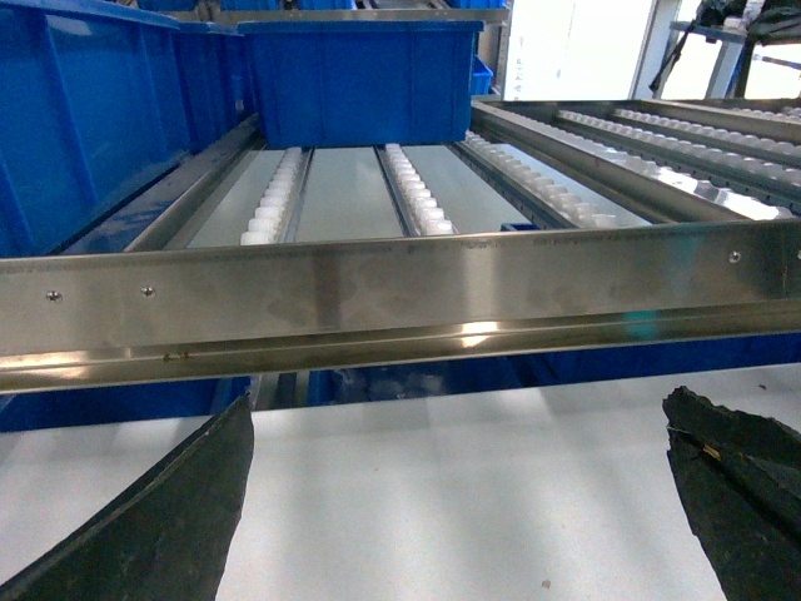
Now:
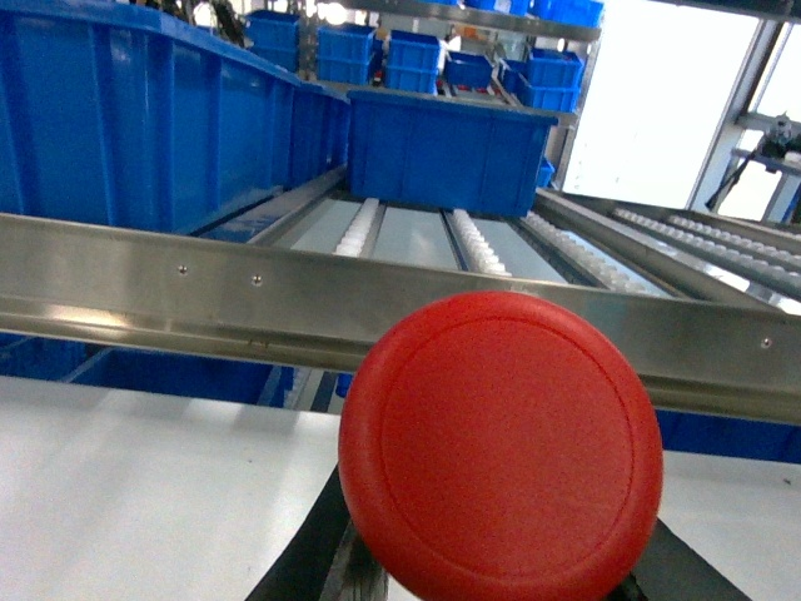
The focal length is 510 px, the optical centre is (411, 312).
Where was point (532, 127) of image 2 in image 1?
[456, 35]
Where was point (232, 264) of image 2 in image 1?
[112, 279]
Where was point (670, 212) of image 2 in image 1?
[615, 105]
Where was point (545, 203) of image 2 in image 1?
[485, 117]
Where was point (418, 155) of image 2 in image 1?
[334, 89]
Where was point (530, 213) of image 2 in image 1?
[469, 134]
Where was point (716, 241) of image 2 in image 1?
[666, 131]
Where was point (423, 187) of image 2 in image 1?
[347, 124]
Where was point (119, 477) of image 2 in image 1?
[46, 537]
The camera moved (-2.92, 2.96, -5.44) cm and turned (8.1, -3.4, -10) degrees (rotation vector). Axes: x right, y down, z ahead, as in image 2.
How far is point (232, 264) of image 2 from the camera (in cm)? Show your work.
Same point in image 1: (112, 279)
Lens distortion: small
Corrected for the turn = (112, 279) rotated by (-8.1, 3.4, 10) degrees = (156, 304)
Parallax in x = 156 − 232 = -76 px
Pixels from centre = 156 − 411 = -255 px
Depth = (focal length × move right − pixels from centre × move ahead) ÷ parallax = (510 × (-2.92) − (-255) × (-5.44)) ÷ (-76) = (-1489.2 − 1387.2) ÷ (-76) = -2876.4 ÷ (-76) = 37.8 cm
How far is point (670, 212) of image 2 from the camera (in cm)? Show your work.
Same point in image 1: (615, 105)
Lens distortion: small
Corrected for the turn = (615, 105) rotated by (-8.1, 3.4, 10) degrees = (668, 220)
Parallax in y = 220 − 212 = 8 px, too small to triangulate
Depth by eye ≈ 132.0 cm
